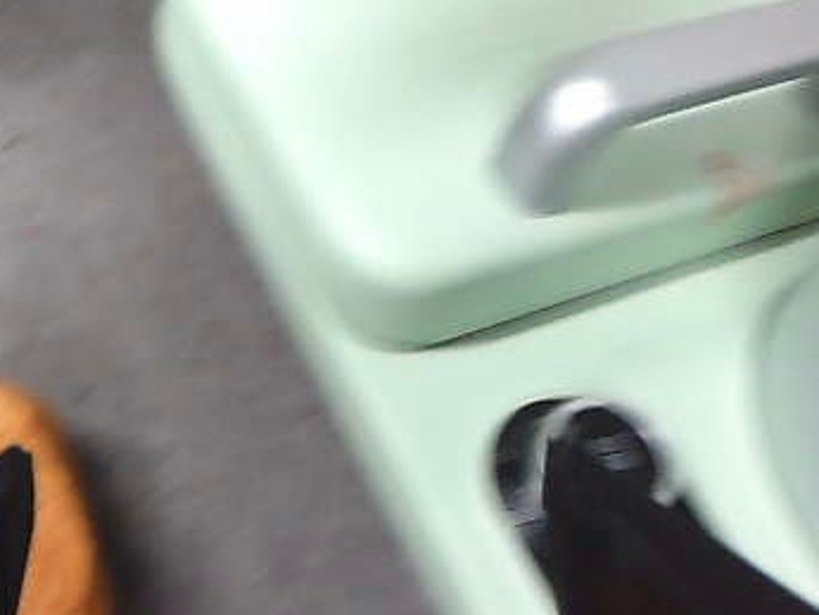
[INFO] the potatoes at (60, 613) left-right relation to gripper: left
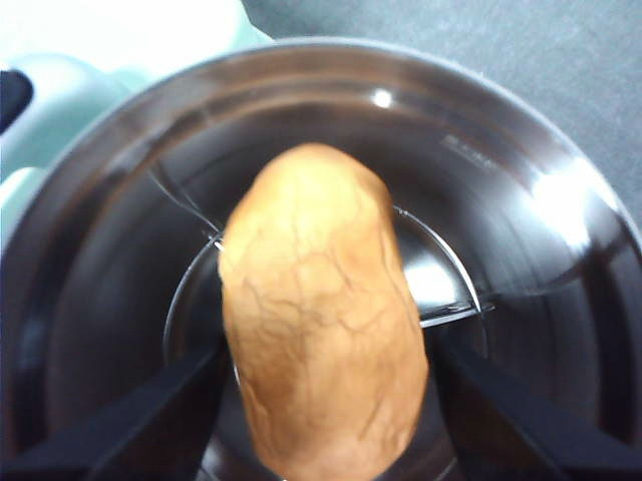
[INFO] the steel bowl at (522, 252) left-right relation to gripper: right
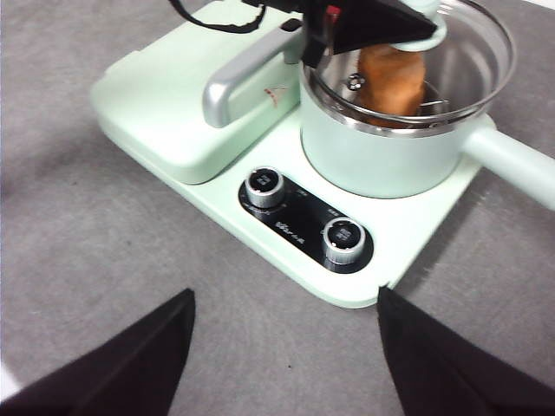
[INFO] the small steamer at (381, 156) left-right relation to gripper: right
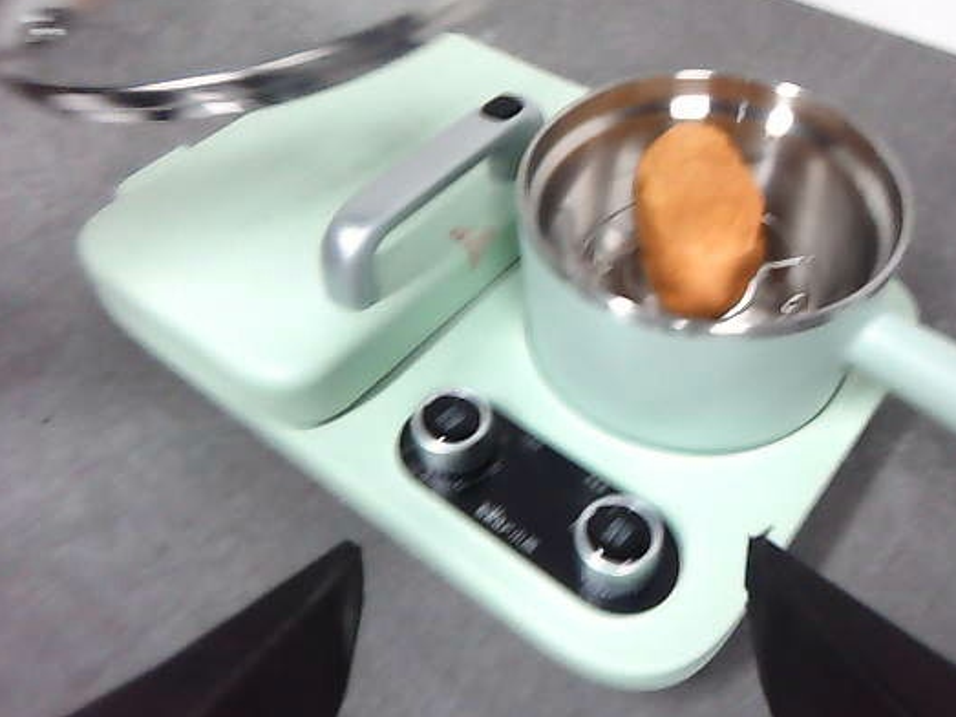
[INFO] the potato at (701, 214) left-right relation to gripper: right
